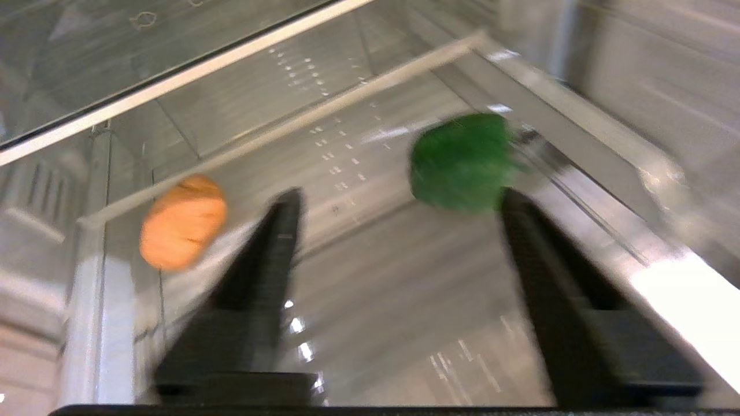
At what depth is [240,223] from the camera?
38.6 centimetres

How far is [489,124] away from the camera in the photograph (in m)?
0.296
